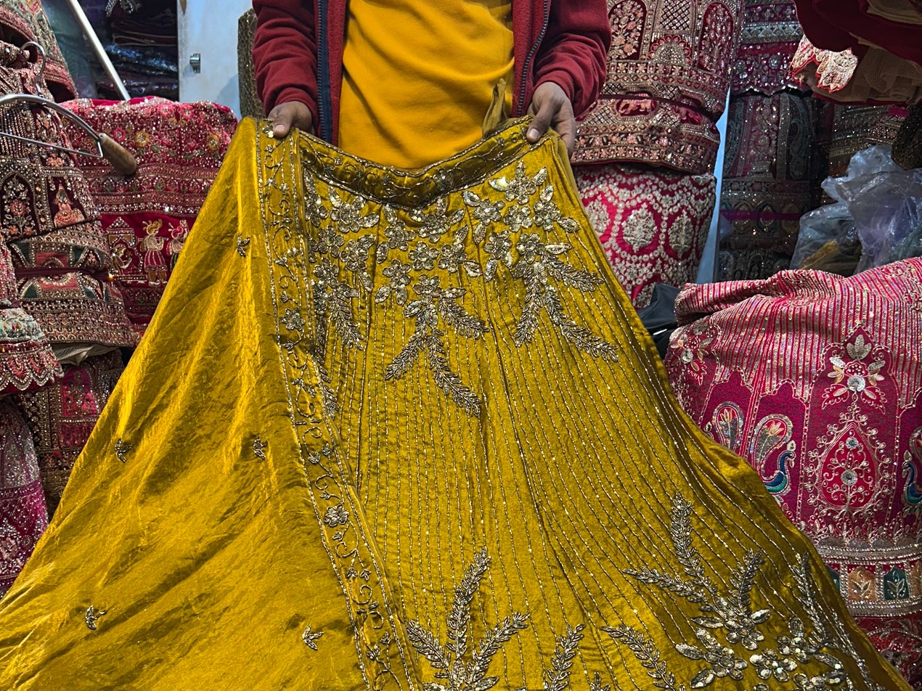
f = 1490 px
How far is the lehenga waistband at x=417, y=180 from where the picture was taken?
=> 210.7 cm, roughly.
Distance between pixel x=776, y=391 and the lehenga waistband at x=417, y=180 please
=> It comes to 70.6 cm.
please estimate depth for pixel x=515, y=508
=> 189.7 cm or so.
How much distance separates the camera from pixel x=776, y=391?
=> I'd say 240.2 cm.
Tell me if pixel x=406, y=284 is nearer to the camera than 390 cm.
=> yes
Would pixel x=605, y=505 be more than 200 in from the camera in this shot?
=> no
